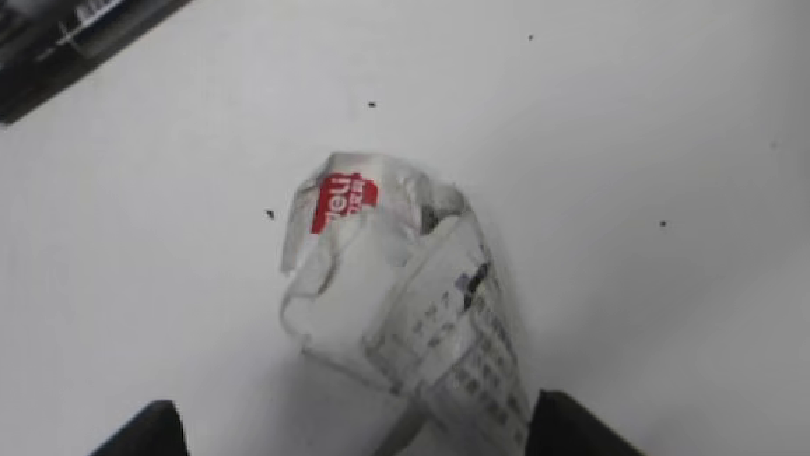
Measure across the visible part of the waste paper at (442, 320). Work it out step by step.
Real size ≈ 4.8 cm
Edge pixels: (334, 371), (513, 287)
Size in pixels = √((513 - 334)² + (371 - 287)²) = 198 px
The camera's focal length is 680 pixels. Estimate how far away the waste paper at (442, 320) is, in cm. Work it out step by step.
Distance = focal length · real size / size in pixels = 680 · 4.8 / 198 = 16.5 cm
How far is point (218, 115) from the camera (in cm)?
15.9
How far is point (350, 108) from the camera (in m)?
0.157
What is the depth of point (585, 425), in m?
0.106
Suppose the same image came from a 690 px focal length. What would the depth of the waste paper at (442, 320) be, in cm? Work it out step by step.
Distance = focal length · real size / size in pixels = 690 · 4.8 / 198 = 16.7 cm
